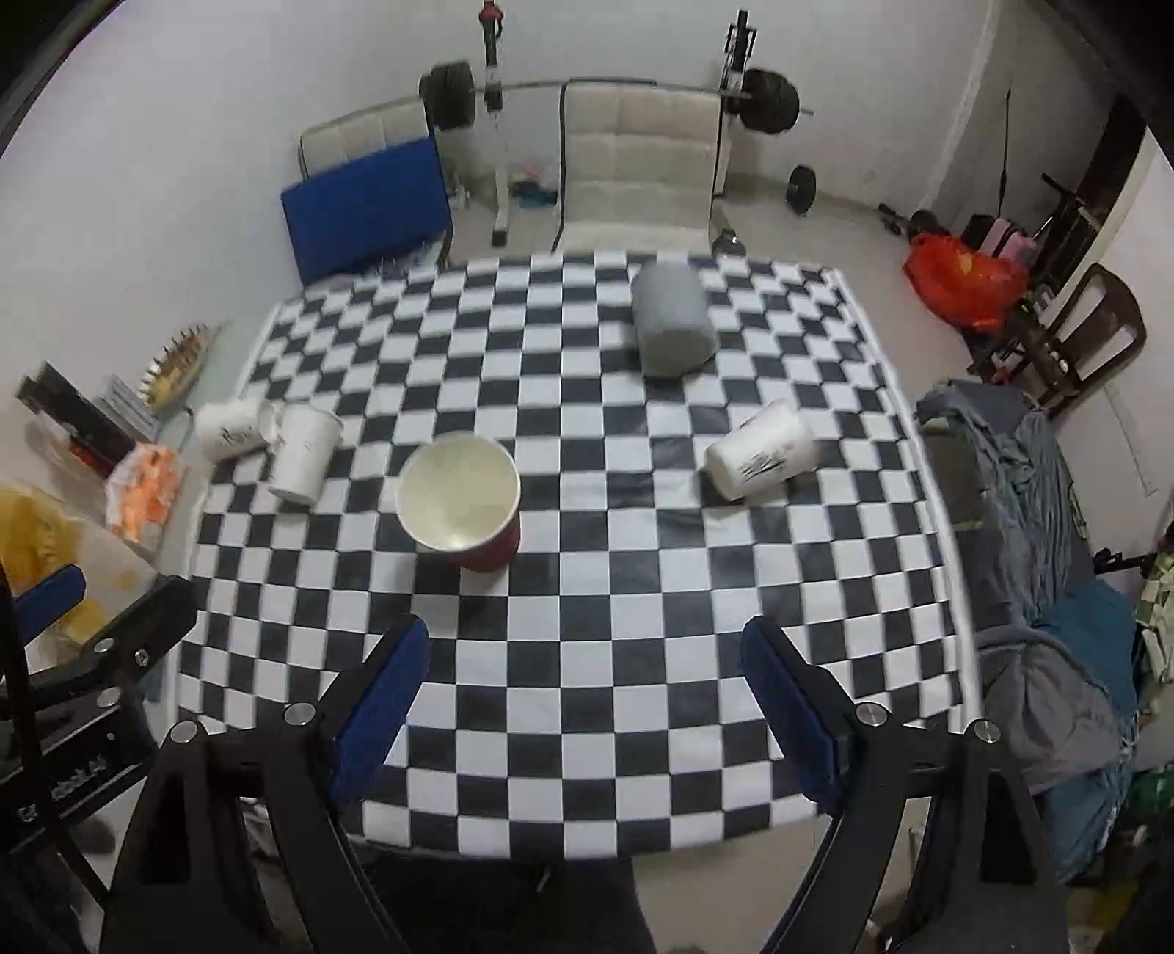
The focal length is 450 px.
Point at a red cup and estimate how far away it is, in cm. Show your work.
Pixel: (458, 494)
Edge pixels: (395, 502), (519, 502)
Size in pixels = 519 - 395 = 124 px
Real size ≈ 9.1 cm
Distance from the camera = focal length × real size / size in pixels = 450 × 9.1 / 124 = 33.0 cm
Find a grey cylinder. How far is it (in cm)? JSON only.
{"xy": [670, 310], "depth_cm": 42.9}
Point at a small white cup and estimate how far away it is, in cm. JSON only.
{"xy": [234, 428], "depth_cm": 41.1}
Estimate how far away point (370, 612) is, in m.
0.38
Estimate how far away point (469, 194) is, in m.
1.95
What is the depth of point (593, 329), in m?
0.52
